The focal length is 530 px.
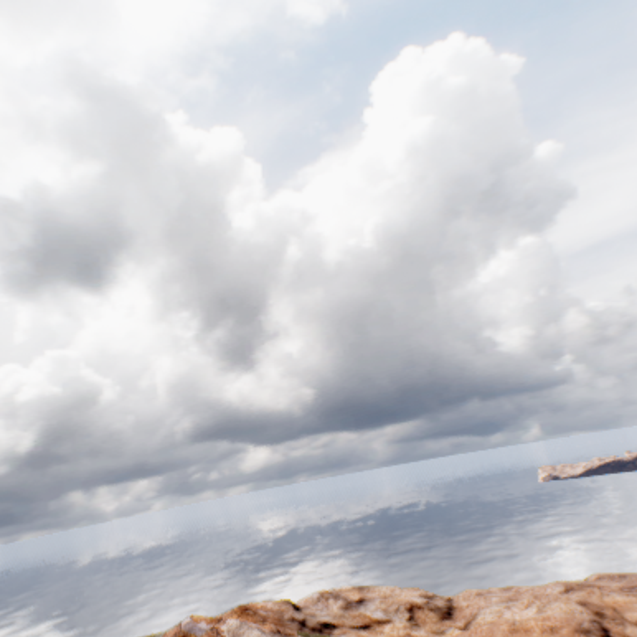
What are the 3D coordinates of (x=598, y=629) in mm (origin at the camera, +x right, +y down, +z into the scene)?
(16944, 19626, 33112)

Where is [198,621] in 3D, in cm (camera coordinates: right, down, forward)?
(-663, 1680, 2620)

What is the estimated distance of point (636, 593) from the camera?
41.7 metres

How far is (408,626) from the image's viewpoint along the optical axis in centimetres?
3650

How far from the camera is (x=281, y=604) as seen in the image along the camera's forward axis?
3334 cm

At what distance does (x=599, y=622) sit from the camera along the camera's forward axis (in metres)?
34.5

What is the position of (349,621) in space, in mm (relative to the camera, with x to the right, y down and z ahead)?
(2013, 22066, 35888)

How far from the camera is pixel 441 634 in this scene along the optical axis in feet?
122

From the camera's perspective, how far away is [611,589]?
4196 cm

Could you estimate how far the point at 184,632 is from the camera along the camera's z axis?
25.7 m

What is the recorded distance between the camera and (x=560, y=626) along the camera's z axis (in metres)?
32.6

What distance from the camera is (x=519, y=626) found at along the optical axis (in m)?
32.6
